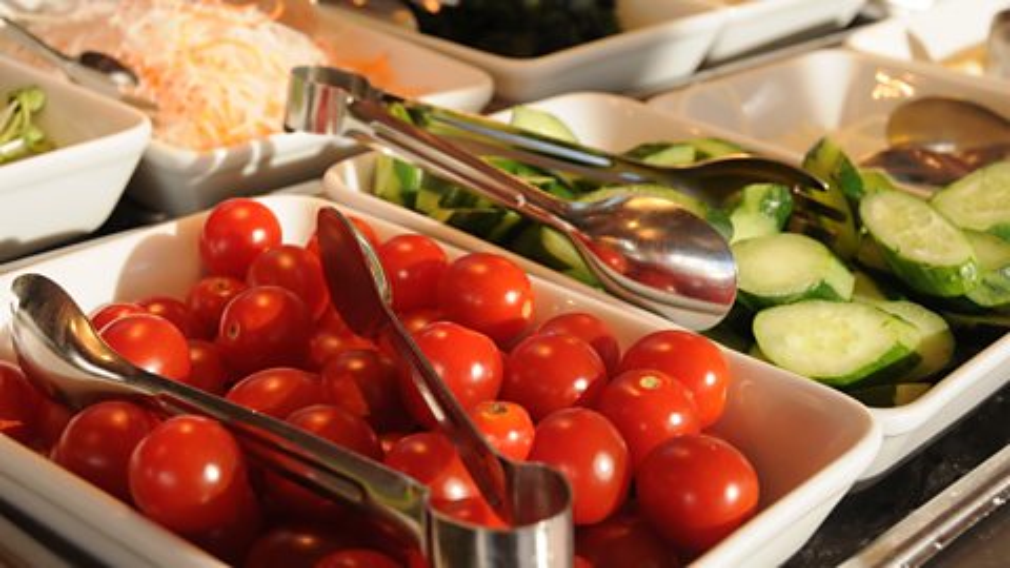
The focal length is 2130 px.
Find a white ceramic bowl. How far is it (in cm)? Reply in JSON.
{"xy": [299, 150], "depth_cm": 71.7}
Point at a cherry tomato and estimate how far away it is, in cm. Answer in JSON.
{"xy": [190, 476], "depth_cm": 49.3}
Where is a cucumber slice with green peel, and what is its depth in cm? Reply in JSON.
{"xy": [836, 341], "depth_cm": 60.2}
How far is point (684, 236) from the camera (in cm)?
61.4
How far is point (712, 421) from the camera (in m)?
0.556
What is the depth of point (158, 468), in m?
0.494
